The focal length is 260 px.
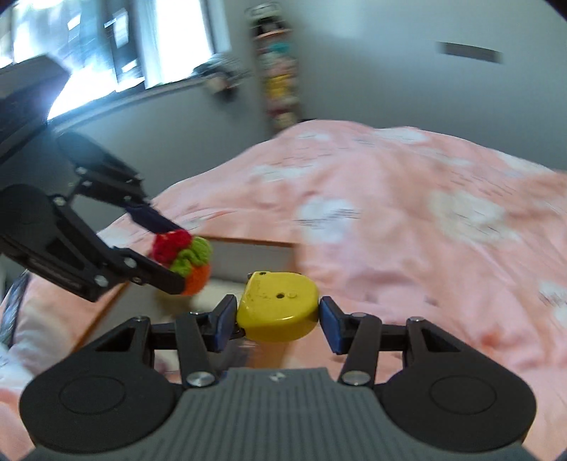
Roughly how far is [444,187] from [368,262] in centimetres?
30.0

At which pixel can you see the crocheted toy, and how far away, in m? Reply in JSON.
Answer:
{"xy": [184, 258], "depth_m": 0.185}

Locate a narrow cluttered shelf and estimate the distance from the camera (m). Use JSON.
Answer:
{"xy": [279, 74], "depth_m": 1.842}

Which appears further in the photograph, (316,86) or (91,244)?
(316,86)

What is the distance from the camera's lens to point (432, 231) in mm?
428

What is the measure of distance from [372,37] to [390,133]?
108.4 centimetres

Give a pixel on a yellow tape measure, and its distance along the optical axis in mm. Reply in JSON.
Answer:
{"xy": [278, 306], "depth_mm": 124}

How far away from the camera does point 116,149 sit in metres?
1.23

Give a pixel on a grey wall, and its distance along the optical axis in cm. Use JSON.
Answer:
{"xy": [354, 64], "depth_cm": 159.6}

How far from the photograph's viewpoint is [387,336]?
8.3cm

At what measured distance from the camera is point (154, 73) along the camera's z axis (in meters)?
1.45

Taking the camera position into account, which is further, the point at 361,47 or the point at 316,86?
the point at 316,86

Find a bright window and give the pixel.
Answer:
[88,53]

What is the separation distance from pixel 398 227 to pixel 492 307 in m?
0.22

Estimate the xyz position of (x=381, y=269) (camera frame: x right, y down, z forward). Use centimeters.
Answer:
(16.5, 4.8, 39.8)

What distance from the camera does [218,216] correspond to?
53.9 cm

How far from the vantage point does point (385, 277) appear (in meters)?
0.39

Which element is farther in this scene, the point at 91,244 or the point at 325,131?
the point at 325,131

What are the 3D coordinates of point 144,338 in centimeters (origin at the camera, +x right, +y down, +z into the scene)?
(-4.1, 3.1, 7.2)

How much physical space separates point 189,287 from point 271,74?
2.10 metres

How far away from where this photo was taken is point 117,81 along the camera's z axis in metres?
1.25

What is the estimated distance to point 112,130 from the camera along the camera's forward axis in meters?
1.18
